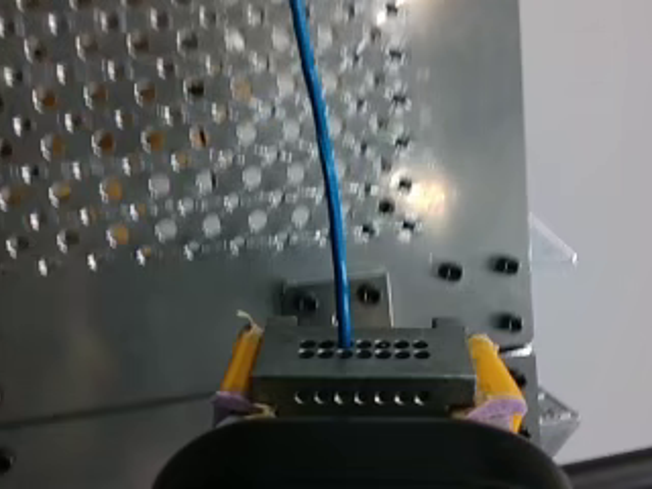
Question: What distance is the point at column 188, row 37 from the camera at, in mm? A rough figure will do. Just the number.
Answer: 268

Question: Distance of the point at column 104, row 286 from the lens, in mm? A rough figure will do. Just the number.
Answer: 273

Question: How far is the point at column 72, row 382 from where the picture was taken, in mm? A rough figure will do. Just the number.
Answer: 276

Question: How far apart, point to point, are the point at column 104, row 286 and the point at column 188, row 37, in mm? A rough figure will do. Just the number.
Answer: 113

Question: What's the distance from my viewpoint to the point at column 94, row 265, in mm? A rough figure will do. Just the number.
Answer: 272

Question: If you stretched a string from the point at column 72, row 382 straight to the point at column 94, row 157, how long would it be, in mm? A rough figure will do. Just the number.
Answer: 99

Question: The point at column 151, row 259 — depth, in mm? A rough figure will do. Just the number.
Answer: 274

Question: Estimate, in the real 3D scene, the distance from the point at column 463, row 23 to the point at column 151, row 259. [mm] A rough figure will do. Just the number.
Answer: 178

